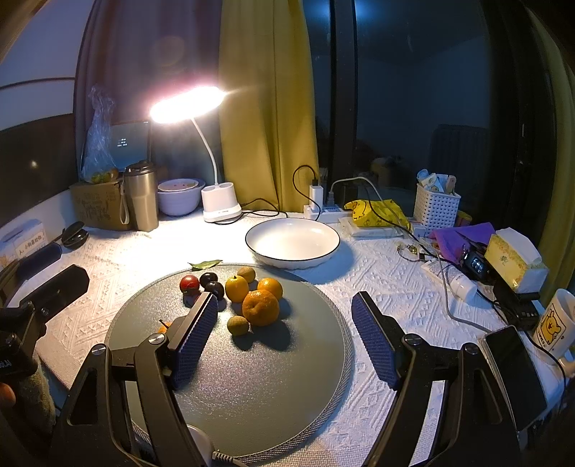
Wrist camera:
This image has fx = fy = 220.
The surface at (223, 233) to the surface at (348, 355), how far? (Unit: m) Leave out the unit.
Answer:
0.372
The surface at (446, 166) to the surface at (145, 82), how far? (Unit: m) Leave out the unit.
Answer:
1.017
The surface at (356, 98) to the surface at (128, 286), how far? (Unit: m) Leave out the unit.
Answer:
0.686
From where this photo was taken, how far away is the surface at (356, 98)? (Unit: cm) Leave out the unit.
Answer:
50.4
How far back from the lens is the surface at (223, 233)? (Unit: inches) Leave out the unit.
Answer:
19.2
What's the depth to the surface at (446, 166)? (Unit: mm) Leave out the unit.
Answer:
586
